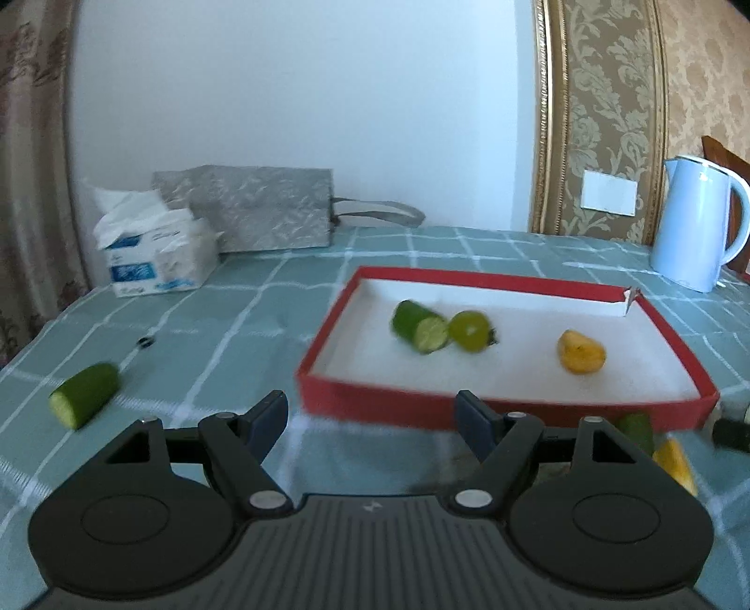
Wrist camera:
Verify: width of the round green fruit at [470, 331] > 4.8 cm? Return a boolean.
False
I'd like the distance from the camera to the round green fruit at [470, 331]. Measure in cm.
About 26 cm.
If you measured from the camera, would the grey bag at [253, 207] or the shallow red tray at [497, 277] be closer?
It looks like the shallow red tray is nearer.
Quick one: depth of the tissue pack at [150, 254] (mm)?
Maybe 356 mm.
